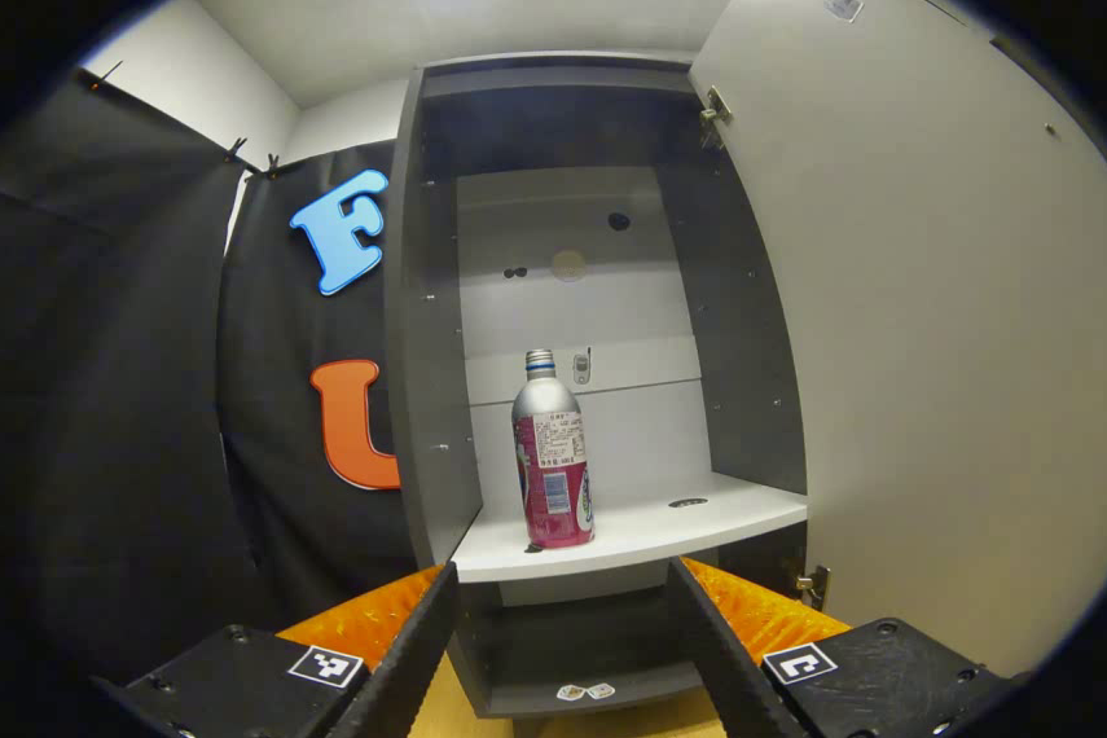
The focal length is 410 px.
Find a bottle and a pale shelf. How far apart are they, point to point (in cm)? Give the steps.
Bottle: pixel (552, 458), depth ≈ 33.4 cm
Pale shelf: pixel (640, 530), depth ≈ 35.7 cm
Offset in the image plane ≈ 11.4 cm
Depth offset = 35.7 - 33.4 = 2.3 cm
Total distance = sqrt(offset in the image plane^2 + depth offset^2) = sqrt(11.4^2 + 2.3^2) = 11.6 cm
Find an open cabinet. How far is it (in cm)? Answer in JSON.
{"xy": [433, 433], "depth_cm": 34.6}
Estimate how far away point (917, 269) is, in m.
0.184
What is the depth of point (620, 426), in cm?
57.3
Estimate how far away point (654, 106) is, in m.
0.411
